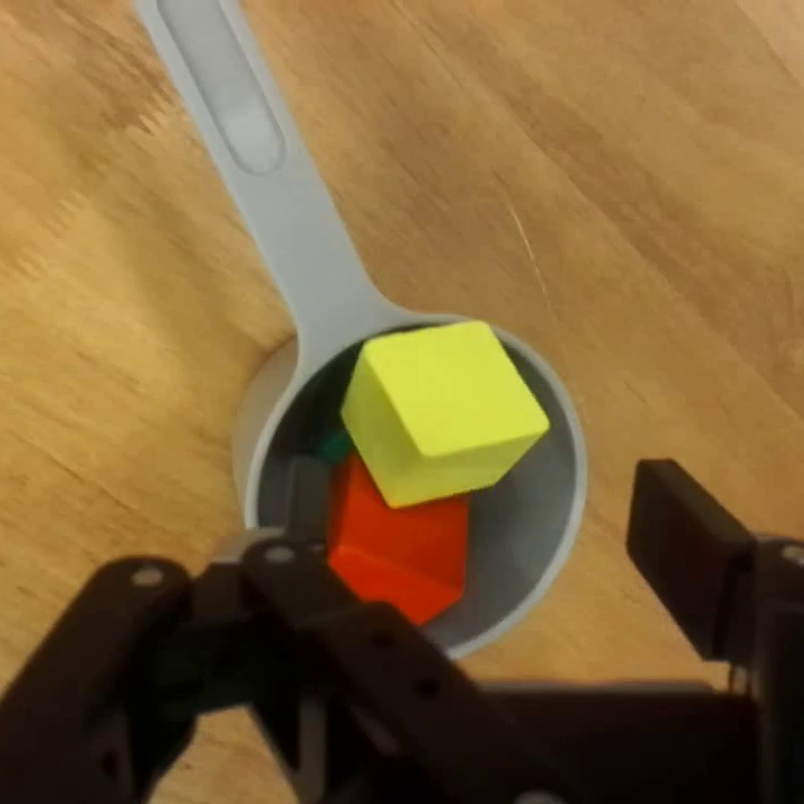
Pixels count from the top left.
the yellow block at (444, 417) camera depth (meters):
0.170
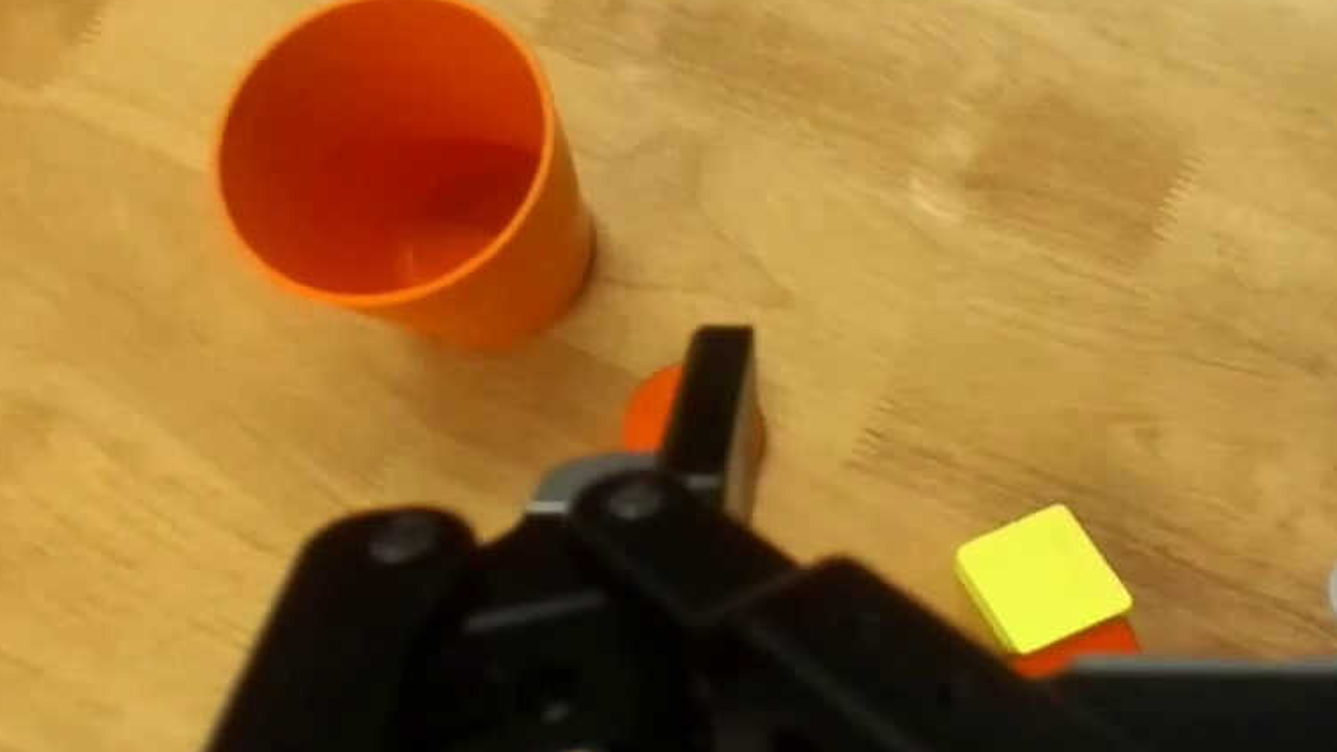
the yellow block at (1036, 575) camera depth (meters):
0.302
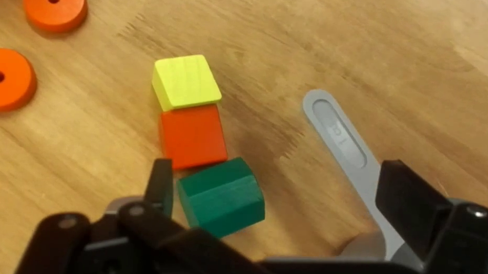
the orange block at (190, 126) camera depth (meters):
0.212
